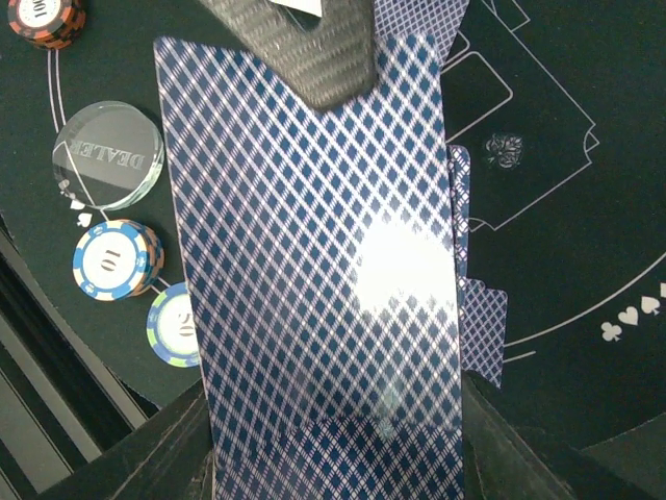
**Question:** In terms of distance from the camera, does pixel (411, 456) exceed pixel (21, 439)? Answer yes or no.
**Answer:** No

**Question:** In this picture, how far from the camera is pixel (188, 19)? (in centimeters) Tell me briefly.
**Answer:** About 24 cm.

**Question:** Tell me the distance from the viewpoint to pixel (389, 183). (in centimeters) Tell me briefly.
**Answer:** About 9 cm from the camera.

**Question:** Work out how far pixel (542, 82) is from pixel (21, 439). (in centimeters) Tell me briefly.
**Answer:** Somewhere around 33 cm.

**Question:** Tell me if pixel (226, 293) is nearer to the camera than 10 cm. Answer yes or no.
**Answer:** Yes

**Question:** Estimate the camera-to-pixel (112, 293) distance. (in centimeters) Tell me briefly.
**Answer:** Pixel (112, 293) sits about 20 cm away.

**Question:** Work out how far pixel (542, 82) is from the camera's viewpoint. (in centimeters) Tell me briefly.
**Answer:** Roughly 21 cm.

